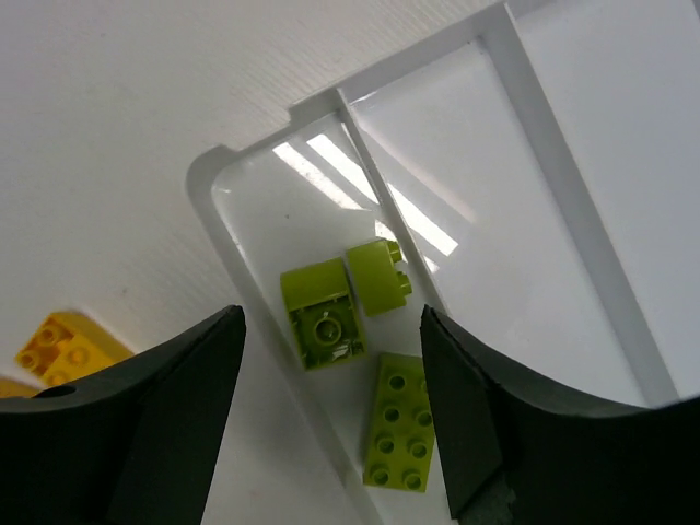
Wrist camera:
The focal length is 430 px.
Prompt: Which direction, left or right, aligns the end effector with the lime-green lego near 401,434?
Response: right

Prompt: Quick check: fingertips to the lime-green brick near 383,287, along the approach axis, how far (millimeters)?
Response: 33 mm

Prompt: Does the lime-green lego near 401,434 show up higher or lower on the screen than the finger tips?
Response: lower

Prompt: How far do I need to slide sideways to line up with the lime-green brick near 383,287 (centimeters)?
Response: right: 2.1 cm

